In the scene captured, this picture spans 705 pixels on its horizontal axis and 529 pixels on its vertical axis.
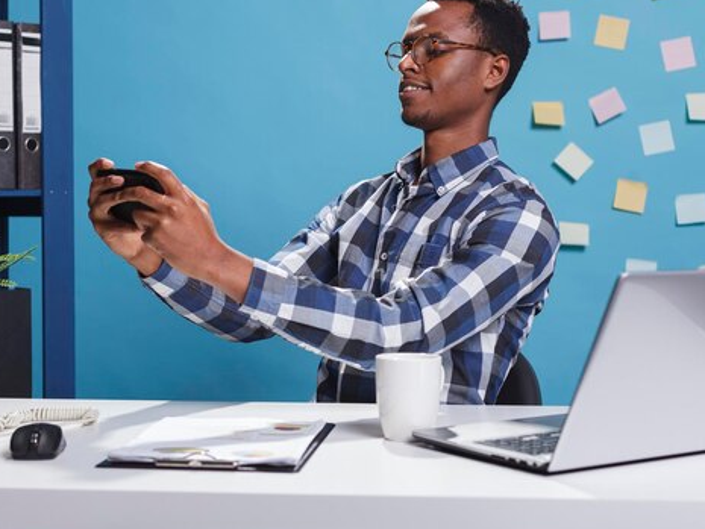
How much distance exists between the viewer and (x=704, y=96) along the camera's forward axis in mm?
2874

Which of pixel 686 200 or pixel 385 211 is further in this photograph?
pixel 686 200

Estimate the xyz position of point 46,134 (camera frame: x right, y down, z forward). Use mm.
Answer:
(-574, -245, 2252)

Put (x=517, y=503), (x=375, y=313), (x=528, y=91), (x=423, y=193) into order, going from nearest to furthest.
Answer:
(x=517, y=503)
(x=375, y=313)
(x=423, y=193)
(x=528, y=91)

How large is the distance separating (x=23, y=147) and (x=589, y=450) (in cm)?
144

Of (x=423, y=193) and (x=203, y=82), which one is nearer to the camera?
(x=423, y=193)

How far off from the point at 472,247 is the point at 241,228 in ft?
3.83

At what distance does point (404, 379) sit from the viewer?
4.55 feet

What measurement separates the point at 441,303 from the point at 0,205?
1234mm

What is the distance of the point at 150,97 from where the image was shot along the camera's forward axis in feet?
9.47

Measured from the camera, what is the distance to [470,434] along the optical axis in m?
1.43

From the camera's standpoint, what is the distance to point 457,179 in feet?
6.63

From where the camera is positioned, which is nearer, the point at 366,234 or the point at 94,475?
the point at 94,475

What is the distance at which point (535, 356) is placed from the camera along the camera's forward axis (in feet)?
9.48

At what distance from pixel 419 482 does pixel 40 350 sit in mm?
1890

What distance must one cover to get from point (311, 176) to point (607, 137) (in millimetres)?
708

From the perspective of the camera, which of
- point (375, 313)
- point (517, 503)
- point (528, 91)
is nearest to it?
point (517, 503)

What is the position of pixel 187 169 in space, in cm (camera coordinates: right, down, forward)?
(-40, -23, 288)

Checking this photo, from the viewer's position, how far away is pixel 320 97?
2.88 metres

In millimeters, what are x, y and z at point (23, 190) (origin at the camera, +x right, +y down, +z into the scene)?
(-625, -141, 2281)

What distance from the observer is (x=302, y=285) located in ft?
5.16

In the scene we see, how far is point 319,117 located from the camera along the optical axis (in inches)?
113

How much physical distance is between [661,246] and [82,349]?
1411mm
